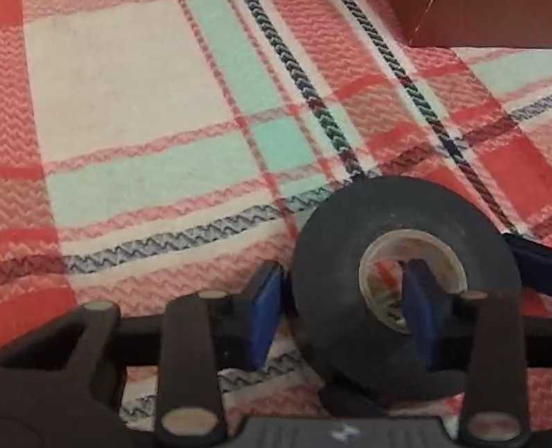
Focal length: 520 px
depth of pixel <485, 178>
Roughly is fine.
19cm

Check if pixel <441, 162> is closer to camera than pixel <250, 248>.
No

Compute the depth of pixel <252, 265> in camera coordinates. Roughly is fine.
16cm

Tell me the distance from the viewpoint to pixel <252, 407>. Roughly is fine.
14cm

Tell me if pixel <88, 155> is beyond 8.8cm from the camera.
Yes

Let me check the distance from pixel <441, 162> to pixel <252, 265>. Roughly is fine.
8cm

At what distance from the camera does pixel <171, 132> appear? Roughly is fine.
18cm

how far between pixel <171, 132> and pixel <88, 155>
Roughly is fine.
3cm

